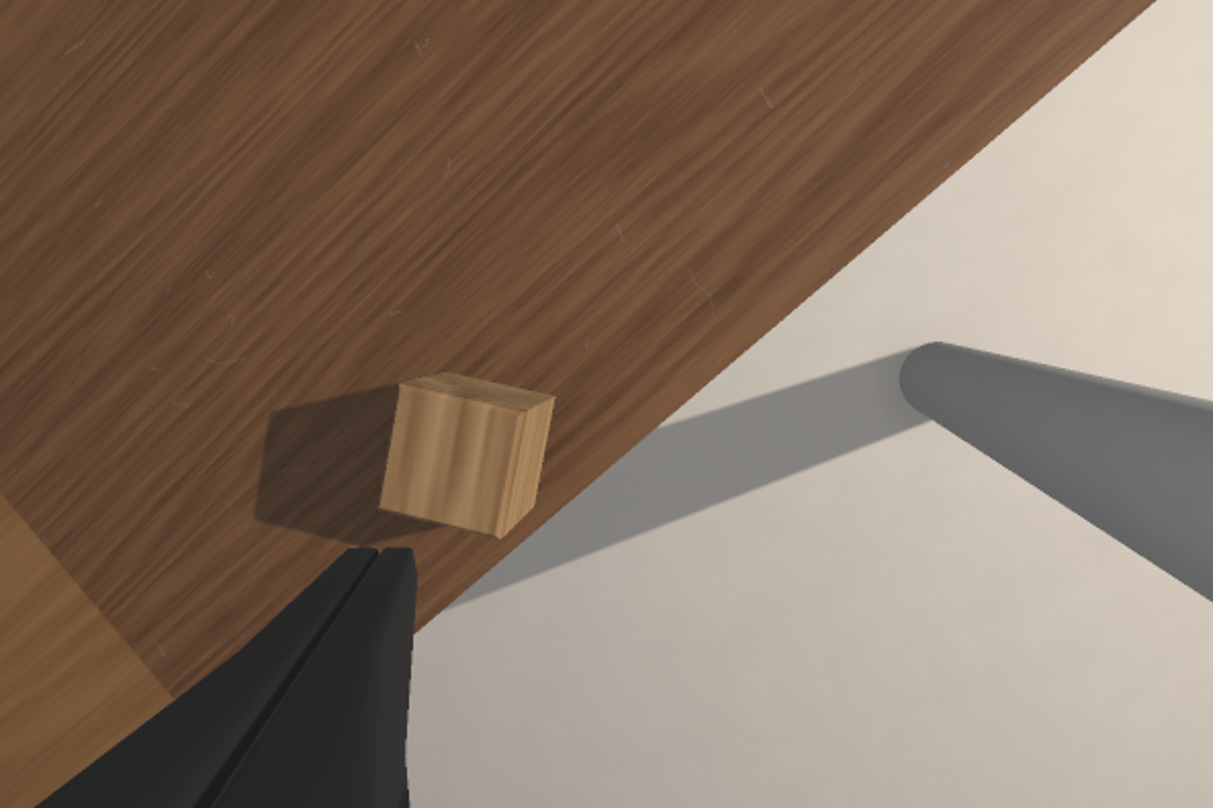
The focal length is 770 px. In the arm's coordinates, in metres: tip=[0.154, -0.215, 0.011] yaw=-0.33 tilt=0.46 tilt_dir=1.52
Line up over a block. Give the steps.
Block: pixel (465, 453)
Going straight down, the gripper lands at: (559, 433)
Gap right in the picture: about -0.014 m
Gap up in the picture: about 0.000 m
Picture right, in the arm's axes = (cos(yaw), sin(yaw)) = (cos(-0.33), sin(-0.33)) = (0.946, -0.324)
Picture up, in the arm's axes = (-sin(yaw), cos(yaw)) = (0.324, 0.946)
Move = gap right * picture right + gap up * picture up = -0.014 * (0.946, -0.324) + 0.000 * (0.324, 0.946) = (-0.013, 0.005) m
Goal = tip + move = (0.154, -0.215) + (-0.013, 0.005) = (0.141, -0.210) m
Distance to move = sqrt((-0.013)^2 + 0.005^2) = 0.014 m
Lined up before moving (within 0.02 m)? 0.014 < 0.02, so yes
